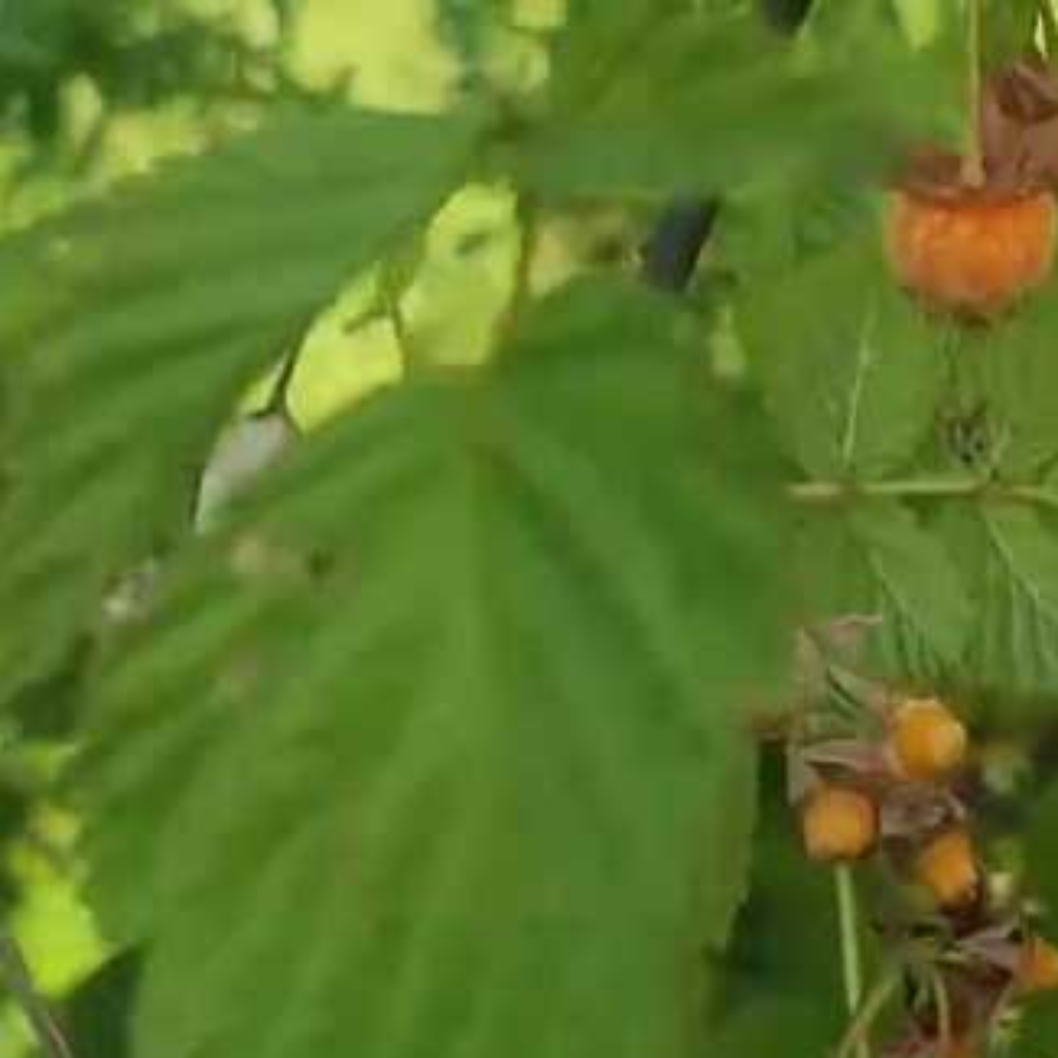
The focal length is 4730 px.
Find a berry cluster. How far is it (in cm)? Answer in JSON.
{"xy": [929, 861], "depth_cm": 48.3}
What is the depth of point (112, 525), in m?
0.372
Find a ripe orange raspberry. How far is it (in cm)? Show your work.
Pixel: (971, 245)
Opposite edges: (883, 242), (1056, 245)
Span in pixels = sqrt((1056 - 883)^2 + (245 - 242)^2) = 173 px
True span: about 1.7 cm
Distance from the camera = focal length * true span / span in pixels = 4730 * 1.7 / 173 = 46.5 cm
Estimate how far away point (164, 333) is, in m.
0.371
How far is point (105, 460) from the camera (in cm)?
37.2
